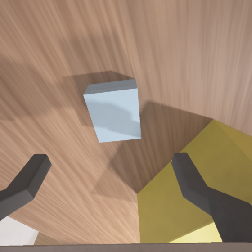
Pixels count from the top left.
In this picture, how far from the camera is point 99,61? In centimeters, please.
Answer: ~9.5 cm.
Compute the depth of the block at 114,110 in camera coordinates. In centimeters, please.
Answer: ~9.7 cm.
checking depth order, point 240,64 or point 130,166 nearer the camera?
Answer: Point 240,64.
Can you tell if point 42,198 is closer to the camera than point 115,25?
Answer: No.
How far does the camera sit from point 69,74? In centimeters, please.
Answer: ~10.0 cm.
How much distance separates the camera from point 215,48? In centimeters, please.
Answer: ~9.0 cm.
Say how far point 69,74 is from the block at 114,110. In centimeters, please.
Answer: ~4.2 cm.
